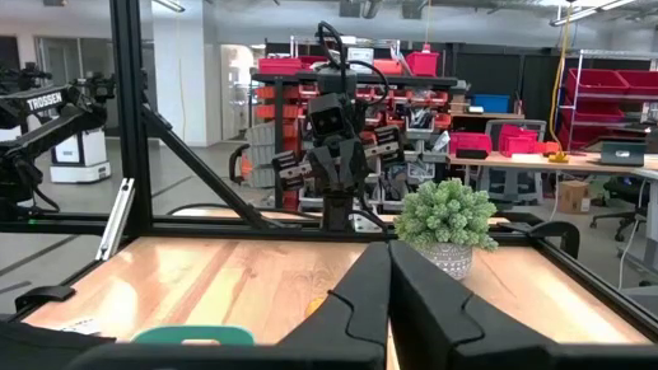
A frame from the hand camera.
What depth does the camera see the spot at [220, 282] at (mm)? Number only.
576
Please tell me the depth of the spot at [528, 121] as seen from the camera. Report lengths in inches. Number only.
103.5
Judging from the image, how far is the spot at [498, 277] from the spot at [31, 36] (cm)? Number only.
542.3
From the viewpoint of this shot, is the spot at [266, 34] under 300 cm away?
No
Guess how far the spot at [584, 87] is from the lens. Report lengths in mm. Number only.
3613
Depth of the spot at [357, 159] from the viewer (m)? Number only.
0.563
